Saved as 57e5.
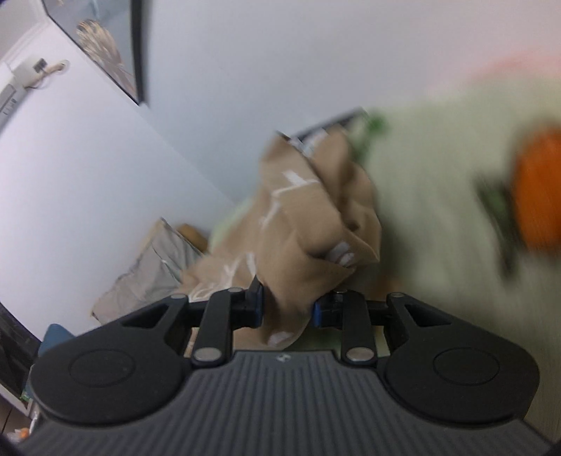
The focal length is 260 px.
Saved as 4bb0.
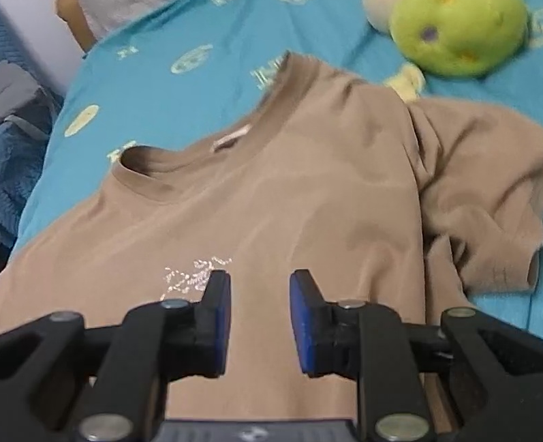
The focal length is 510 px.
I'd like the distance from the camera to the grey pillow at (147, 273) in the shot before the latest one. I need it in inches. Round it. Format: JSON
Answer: {"answer_in": 46}
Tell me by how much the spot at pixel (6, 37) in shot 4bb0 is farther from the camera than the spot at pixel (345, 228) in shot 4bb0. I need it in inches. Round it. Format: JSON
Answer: {"answer_in": 31}
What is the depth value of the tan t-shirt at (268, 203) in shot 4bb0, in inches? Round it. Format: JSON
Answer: {"answer_in": 15}
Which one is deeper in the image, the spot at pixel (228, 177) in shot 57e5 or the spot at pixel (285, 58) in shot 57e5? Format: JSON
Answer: {"answer": "spot at pixel (228, 177) in shot 57e5"}
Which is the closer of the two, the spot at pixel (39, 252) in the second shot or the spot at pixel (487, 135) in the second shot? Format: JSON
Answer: {"answer": "spot at pixel (487, 135) in the second shot"}
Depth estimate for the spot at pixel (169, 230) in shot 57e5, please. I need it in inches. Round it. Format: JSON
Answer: {"answer_in": 50}
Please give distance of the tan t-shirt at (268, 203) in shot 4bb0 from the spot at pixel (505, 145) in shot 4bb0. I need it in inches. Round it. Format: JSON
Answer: {"answer_in": 7}
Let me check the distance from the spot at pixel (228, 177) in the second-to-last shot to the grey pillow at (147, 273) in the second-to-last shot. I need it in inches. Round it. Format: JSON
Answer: {"answer_in": 26}
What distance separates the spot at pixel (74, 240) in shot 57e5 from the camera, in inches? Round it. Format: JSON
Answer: {"answer_in": 43}
